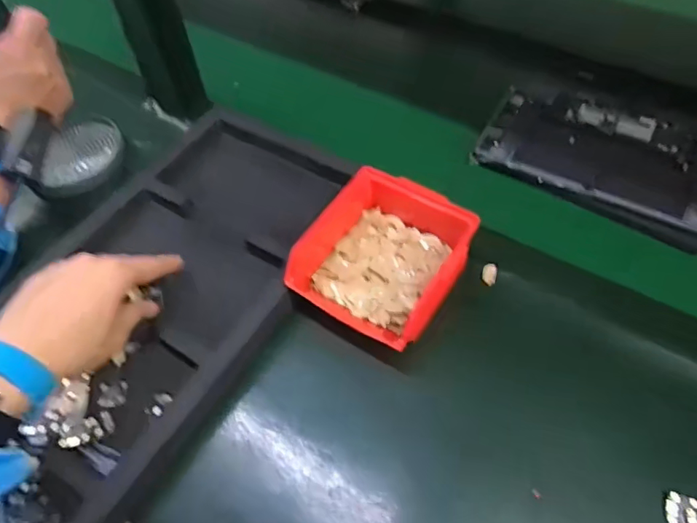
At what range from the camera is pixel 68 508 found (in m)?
0.38

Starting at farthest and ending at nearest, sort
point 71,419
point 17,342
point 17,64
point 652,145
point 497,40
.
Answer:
point 497,40 → point 652,145 → point 17,64 → point 71,419 → point 17,342

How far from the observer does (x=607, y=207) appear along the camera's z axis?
520 millimetres

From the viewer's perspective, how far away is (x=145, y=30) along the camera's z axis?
0.55m

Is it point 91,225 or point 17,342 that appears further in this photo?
point 91,225

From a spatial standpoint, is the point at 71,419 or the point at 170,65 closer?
the point at 71,419

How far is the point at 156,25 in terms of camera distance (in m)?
0.55

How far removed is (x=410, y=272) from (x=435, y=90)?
19.51 inches

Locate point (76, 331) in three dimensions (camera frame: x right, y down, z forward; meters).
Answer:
(-0.191, 0.049, 0.372)

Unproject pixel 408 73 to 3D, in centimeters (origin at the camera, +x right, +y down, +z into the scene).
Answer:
(10.6, -33.1, 89.9)

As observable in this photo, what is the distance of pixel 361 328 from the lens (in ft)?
1.44

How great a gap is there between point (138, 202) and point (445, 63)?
1.836 feet

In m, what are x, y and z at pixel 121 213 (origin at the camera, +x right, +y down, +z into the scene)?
(-0.225, -0.048, 0.523)

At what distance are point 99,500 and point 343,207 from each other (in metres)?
0.29

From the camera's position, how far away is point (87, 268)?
386 mm

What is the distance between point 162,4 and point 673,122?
0.58m

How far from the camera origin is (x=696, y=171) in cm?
52.3

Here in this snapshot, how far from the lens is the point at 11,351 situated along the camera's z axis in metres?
0.35

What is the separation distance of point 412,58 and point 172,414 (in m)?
0.72

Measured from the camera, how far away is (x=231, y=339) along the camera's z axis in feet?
1.39

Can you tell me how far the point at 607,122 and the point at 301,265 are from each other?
1.312 ft

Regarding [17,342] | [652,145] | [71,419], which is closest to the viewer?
[17,342]

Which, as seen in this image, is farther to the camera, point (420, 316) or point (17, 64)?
point (17, 64)
